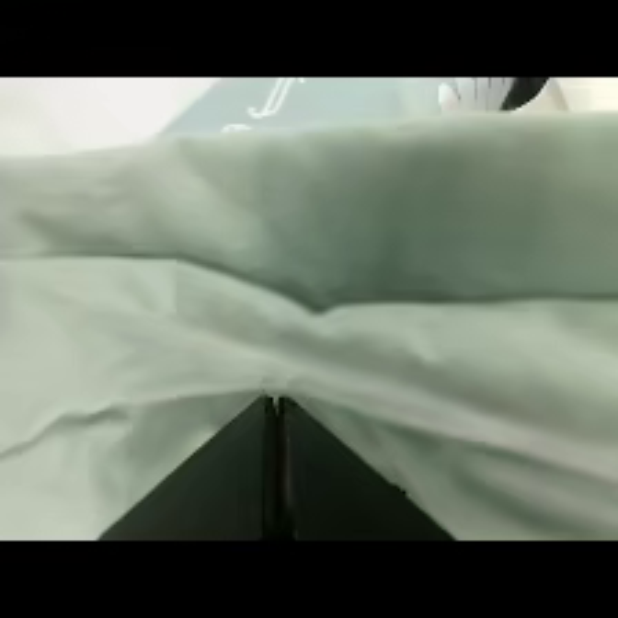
1. Find out if the surface at [139, 128] is farther than 33 cm from the camera
(1) No
(2) Yes
1
2. Find out if the surface at [92, 95] is farther than 42 cm from the camera
(1) No
(2) Yes
1
3. Find out if the surface at [37, 131] is farther than 40 cm from the camera
(1) Yes
(2) No
2
4. Find out if the surface at [95, 133] is farther than 13 cm from the camera
(1) Yes
(2) No
1
5. Find out if the surface at [122, 106] is farther than 30 cm from the camera
(1) No
(2) Yes
1
